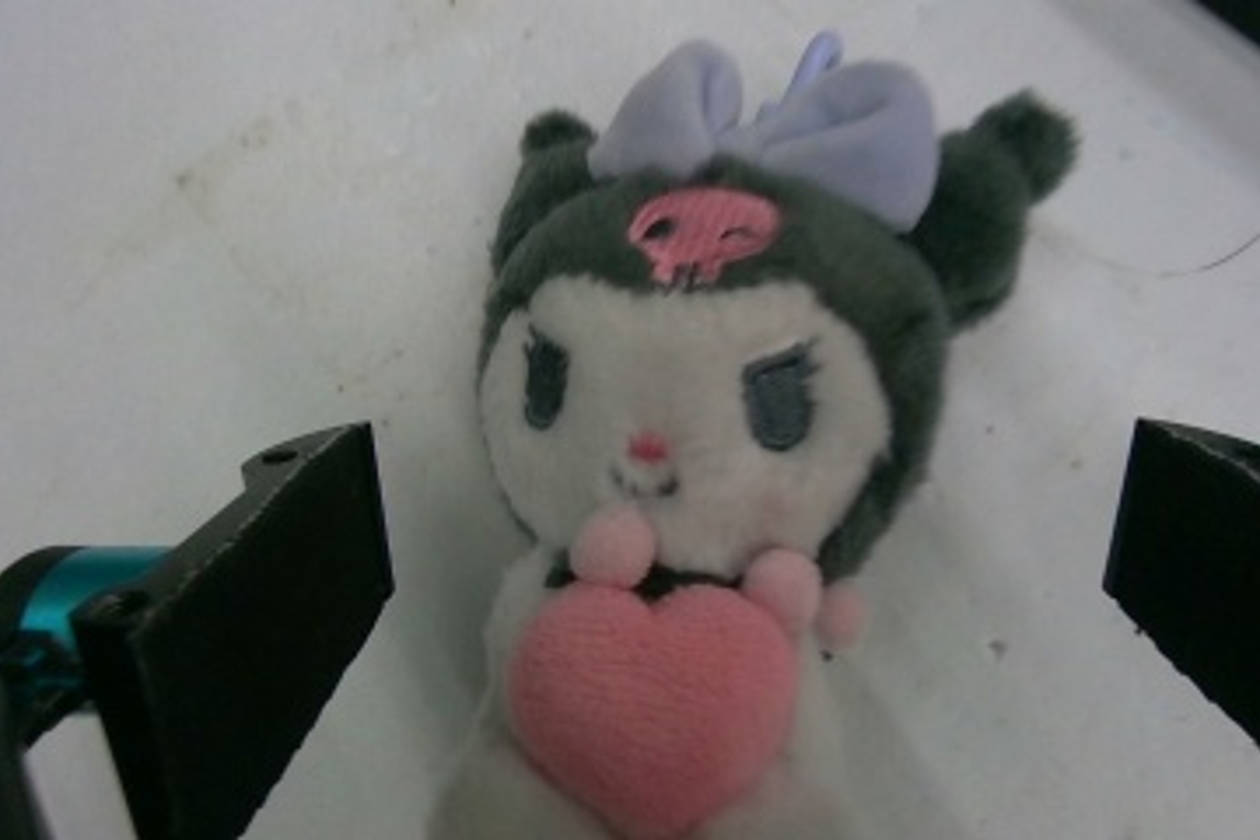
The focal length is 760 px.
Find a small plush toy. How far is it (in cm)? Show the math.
Pixel: (750, 267)
Opposite edges: (480, 394), (890, 511)
Apparent span = √((890 − 480)² + (511 − 394)²) = 426 px
Physical span ≈ 5.3 cm
Distance from the camera = focal length × physical span / apparent span = 760 × 5.3 / 426 = 9.5 cm
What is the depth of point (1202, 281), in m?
0.14
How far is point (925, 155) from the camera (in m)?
0.10
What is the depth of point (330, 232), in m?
0.15
